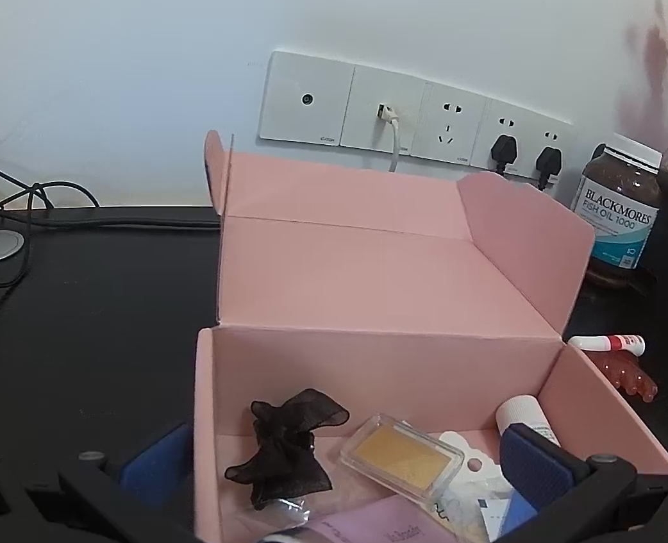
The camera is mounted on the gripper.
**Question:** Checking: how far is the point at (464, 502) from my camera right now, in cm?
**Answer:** Approximately 16.8 cm.

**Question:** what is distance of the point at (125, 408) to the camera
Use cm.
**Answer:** It's 20.8 cm away.

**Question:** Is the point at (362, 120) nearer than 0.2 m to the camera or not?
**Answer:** Nope.

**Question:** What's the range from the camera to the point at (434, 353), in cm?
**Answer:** About 20.0 cm from the camera.

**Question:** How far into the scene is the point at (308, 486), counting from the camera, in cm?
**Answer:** The point at (308, 486) sits about 16.2 cm away.

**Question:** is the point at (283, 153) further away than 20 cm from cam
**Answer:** Yep.

